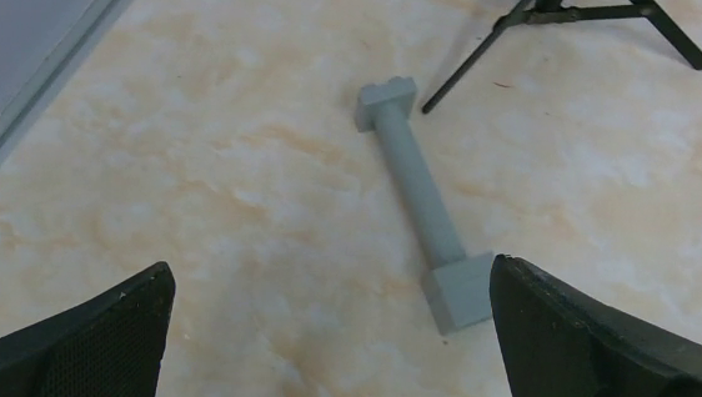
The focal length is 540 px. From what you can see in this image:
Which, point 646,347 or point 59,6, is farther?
point 59,6

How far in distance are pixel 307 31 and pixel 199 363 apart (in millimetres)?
210

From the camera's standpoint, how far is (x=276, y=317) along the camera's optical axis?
27.5 cm

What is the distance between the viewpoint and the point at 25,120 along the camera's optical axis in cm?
31.0

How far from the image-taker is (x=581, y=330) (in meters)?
0.098

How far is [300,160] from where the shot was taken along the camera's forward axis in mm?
310

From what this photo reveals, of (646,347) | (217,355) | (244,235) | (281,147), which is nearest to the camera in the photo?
(646,347)

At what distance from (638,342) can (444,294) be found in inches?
6.24

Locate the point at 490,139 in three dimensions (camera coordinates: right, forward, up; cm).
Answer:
(8.2, 32.2, 3.5)

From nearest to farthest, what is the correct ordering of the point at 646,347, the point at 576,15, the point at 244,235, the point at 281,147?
the point at 646,347 → the point at 244,235 → the point at 281,147 → the point at 576,15

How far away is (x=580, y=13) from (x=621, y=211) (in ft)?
0.414

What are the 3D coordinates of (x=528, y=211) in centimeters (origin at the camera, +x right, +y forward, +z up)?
(10.0, 30.6, -0.7)

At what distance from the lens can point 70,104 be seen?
316mm

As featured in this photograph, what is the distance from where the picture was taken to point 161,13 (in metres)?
0.344

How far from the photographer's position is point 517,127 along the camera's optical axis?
0.327 m

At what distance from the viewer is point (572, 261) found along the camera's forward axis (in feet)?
0.972

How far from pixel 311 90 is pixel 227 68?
0.177ft

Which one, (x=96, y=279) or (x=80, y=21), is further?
(x=80, y=21)

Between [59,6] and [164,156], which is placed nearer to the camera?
[164,156]

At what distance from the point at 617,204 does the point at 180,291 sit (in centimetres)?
24.8

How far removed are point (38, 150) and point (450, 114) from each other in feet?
0.791

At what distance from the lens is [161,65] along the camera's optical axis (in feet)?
1.080

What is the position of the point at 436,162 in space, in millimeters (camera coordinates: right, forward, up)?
(49, 314, 21)
